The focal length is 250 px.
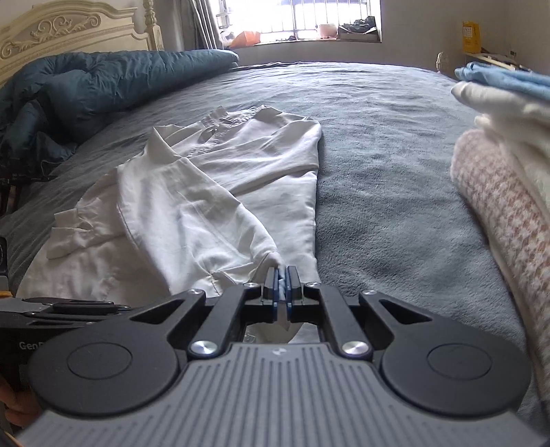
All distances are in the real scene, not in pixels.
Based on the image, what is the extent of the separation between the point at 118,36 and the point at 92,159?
4.361 feet

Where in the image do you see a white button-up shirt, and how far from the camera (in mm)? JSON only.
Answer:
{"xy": [206, 192], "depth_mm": 274}

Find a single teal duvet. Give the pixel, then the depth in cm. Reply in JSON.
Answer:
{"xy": [86, 82], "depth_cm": 69.3}

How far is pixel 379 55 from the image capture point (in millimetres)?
1713

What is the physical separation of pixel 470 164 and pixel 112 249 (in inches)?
17.15

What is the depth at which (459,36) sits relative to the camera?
130.5 cm

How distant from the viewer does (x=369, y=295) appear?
0.09m

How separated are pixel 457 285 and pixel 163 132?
0.63 metres

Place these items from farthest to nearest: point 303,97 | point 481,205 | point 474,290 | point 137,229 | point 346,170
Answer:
point 303,97
point 346,170
point 137,229
point 481,205
point 474,290

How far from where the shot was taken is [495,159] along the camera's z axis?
193 millimetres

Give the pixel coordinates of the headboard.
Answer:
(69, 24)

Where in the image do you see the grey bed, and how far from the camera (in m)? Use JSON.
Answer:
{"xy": [395, 171], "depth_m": 0.321}

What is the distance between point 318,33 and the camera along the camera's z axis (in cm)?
208.0

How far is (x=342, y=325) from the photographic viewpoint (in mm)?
67

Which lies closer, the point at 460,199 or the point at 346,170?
the point at 460,199

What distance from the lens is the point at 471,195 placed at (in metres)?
0.23

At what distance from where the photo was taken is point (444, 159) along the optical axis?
34.2 cm

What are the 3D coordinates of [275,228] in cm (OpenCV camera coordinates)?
(-0.3, 1.5, 25.0)

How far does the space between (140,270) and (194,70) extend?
1261 mm

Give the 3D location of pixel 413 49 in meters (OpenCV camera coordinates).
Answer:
(1.099, -1.332, 1.566)

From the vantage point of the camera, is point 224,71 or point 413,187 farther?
point 224,71
